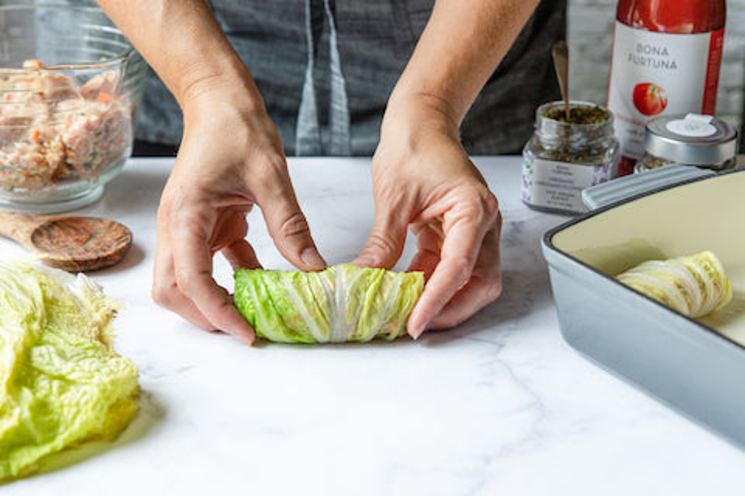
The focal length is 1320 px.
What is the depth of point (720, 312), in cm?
78.7
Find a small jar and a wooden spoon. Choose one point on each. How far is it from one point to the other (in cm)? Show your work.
Small jar: pixel (568, 155), depth ≈ 89.3 cm
Wooden spoon: pixel (562, 72), depth ≈ 90.9 cm
Gap across the image ≈ 5.9 cm
Depth gap = 90.9 − 89.3 = 1.6 cm
Total distance = √(gap across the image² + depth gap²) = √(5.9² + 1.6²) = 6.1 cm
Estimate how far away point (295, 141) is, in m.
1.060
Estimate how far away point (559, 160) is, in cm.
89.1
